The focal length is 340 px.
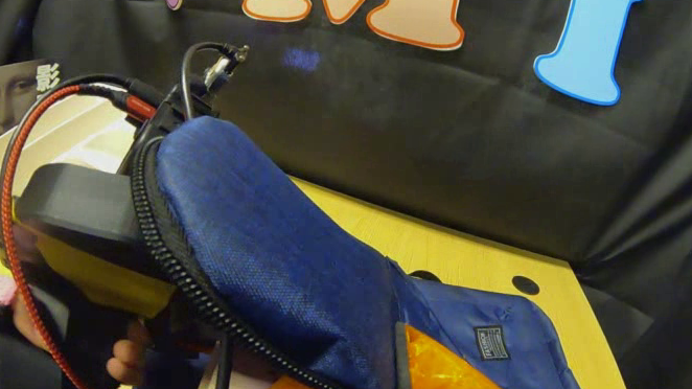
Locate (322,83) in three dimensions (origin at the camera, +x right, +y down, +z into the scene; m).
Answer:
(-0.043, -0.207, 0.527)

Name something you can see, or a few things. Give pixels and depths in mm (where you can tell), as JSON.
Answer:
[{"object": "yellow wooden table", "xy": [514, 260], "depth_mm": 537}, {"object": "white bookshelf", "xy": [33, 135]}]

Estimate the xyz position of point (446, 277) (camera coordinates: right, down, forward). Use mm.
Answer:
(147, 142, 469)

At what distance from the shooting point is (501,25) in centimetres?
39.3

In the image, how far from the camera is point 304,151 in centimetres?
60.8

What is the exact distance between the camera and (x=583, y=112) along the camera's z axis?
41.2cm

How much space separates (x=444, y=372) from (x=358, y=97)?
492 millimetres

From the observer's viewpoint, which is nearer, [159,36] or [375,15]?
[375,15]

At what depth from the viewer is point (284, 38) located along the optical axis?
0.503 meters

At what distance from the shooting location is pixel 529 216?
528 mm

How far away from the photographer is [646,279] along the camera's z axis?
1.619 feet

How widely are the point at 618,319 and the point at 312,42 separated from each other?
0.916 metres

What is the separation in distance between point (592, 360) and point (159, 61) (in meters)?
0.995

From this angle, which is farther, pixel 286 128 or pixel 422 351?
pixel 286 128

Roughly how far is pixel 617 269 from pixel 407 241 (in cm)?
46.5

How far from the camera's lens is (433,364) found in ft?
0.340

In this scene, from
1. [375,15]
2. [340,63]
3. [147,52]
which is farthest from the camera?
[147,52]

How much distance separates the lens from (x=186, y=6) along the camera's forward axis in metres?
0.509
